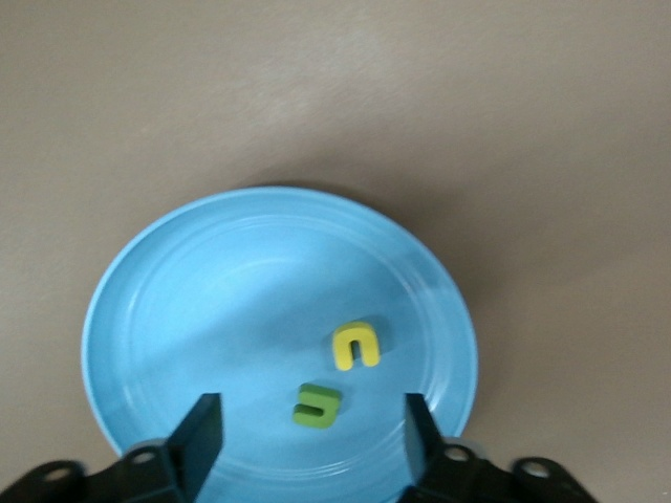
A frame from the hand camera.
Is pixel (478, 109) further away from the camera than pixel (565, 305)? True or false? -> False
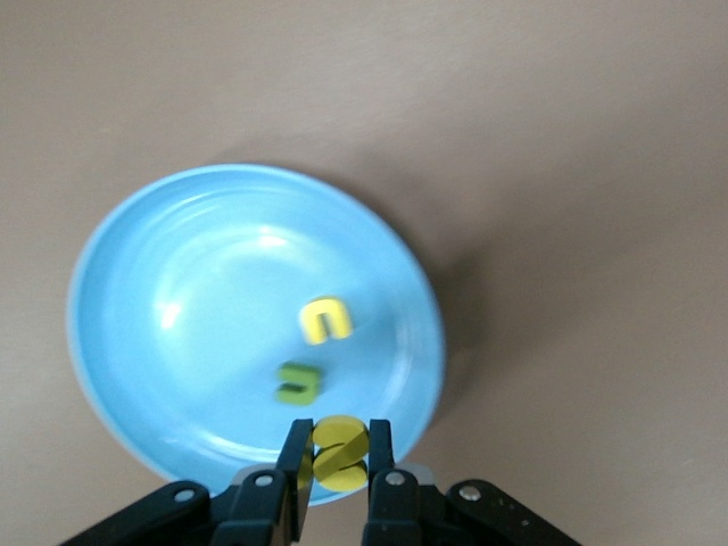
Is pixel (114, 403) further away from the camera than pixel (323, 110)? True or false? -> True
